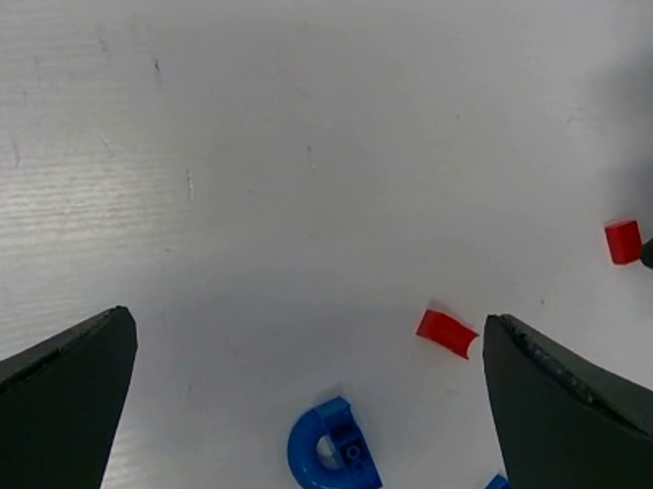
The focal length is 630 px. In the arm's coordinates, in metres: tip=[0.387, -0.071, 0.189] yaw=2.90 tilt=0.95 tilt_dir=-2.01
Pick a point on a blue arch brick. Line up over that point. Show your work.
Blue arch brick: at (335, 451)
Where the gripper would land: (228, 297)
Offset right in the image ~ 0.054 m
Offset up in the image ~ -0.078 m
Image right, in the arm's axes = (cos(yaw), sin(yaw)) = (cos(2.90), sin(2.90)) = (-0.971, 0.239)
Image up, in the arm's axes = (-sin(yaw), cos(yaw)) = (-0.239, -0.971)
Move = offset right * image right + offset up * image up = 0.054 * (-0.971, 0.239) + (-0.078) * (-0.239, -0.971) = (-0.034, 0.089) m
Target = tip + move = (0.387, -0.071) + (-0.034, 0.089) = (0.353, 0.018) m
Distance to move = sqrt((-0.034)**2 + 0.089**2) = 0.095 m
Lined up before moving (within 0.02 m)? 0.095 >= 0.02, so no
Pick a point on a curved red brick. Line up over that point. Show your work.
Curved red brick: at (447, 330)
Where the gripper would land: (228, 297)
Offset right in the image ~ 0.119 m
Offset up in the image ~ -0.017 m
Image right, in the arm's axes = (cos(yaw), sin(yaw)) = (cos(2.90), sin(2.90)) = (-0.971, 0.239)
Image up, in the arm's axes = (-sin(yaw), cos(yaw)) = (-0.239, -0.971)
Move = offset right * image right + offset up * image up = 0.119 * (-0.971, 0.239) + (-0.017) * (-0.239, -0.971) = (-0.111, 0.045) m
Target = tip + move = (0.387, -0.071) + (-0.111, 0.045) = (0.276, -0.026) m
Distance to move = sqrt((-0.111)**2 + 0.045**2) = 0.120 m
Lined up before moving (within 0.02 m)? 0.120 >= 0.02, so no
